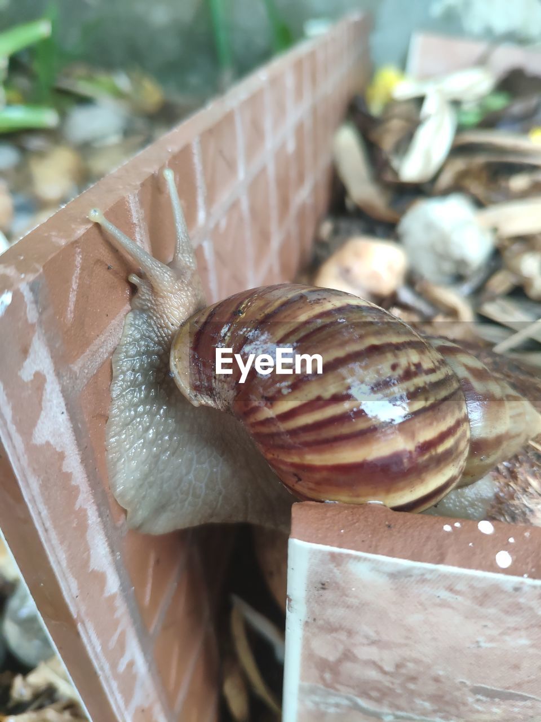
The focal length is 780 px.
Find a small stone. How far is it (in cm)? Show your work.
Location: (445, 238)
Endpoints: (404, 214), (486, 263)
Span in pixels = √((486 - 404)² + (263 - 214)²) = 96 px
Physical span ≈ 2.3 cm
Depth = focal length × physical span / span in pixels = 780 × 2.3 / 96 = 18.7 cm
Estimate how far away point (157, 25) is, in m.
0.245
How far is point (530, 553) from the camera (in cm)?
8.9
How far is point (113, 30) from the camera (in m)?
0.249
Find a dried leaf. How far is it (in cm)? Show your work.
Location: (250, 660)
Endpoints: (231, 608), (276, 714)
Span in pixels = √((276 - 231)² + (714 - 608)²) = 115 px
Physical span ≈ 2.1 cm
Depth = focal length × physical span / span in pixels = 780 × 2.1 / 115 = 14.2 cm
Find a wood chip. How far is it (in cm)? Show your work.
Location: (360, 175)
Endpoints: (337, 130), (386, 221)
Span in pixels = √((386 - 337)² + (221 - 130)²) = 103 px
Physical span ≈ 2.9 cm
Depth = focal length × physical span / span in pixels = 780 × 2.9 / 103 = 22.0 cm
